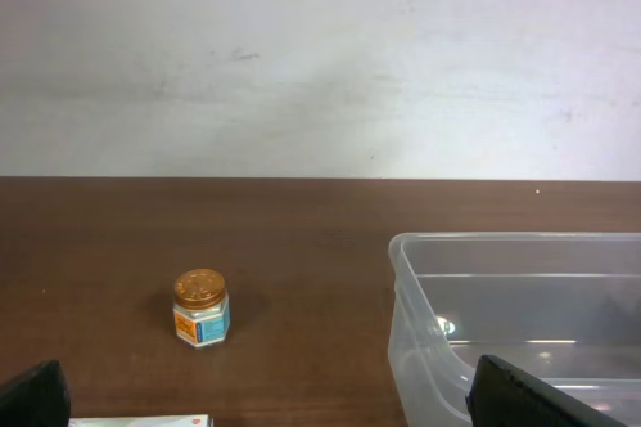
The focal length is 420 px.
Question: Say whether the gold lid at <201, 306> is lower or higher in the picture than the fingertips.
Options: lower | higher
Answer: higher

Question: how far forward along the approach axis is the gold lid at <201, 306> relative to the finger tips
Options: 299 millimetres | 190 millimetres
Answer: 190 millimetres

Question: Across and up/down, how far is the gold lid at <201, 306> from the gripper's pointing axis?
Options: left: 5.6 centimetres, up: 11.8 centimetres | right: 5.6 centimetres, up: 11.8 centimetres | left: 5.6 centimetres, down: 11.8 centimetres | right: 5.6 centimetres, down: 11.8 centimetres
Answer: left: 5.6 centimetres, down: 11.8 centimetres

